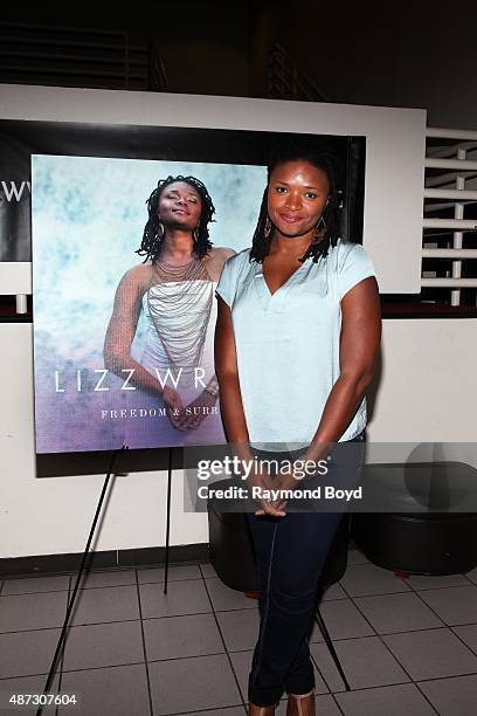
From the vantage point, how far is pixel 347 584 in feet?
9.53

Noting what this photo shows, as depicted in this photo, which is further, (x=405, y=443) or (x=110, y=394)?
(x=405, y=443)

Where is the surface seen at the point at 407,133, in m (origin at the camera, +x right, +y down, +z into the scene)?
(0.74, -0.98, 2.98)

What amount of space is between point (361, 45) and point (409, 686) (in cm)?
517

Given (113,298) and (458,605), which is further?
(458,605)

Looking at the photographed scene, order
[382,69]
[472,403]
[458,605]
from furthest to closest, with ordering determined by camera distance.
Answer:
[382,69]
[472,403]
[458,605]

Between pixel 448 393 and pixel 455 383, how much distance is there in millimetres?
60

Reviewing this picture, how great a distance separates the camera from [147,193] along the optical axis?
2326 mm

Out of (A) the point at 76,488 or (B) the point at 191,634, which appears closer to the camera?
(B) the point at 191,634

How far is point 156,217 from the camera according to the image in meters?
2.32

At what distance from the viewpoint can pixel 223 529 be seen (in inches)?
109

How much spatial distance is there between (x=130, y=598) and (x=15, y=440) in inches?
31.6

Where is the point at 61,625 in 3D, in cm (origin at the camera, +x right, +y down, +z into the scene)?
(-67, 101, 256)

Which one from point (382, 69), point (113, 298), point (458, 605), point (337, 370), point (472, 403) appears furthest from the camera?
point (382, 69)

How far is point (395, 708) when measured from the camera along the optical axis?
6.86ft

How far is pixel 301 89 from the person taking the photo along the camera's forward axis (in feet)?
18.7

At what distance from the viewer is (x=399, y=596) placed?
2805 mm

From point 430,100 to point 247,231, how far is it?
297 cm

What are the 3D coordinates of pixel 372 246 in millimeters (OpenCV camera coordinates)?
(588, -491, 2990)

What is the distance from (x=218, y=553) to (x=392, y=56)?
4.17 metres

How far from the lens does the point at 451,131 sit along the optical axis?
10.2 ft

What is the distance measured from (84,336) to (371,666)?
1.48 metres

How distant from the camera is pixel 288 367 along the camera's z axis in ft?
5.86
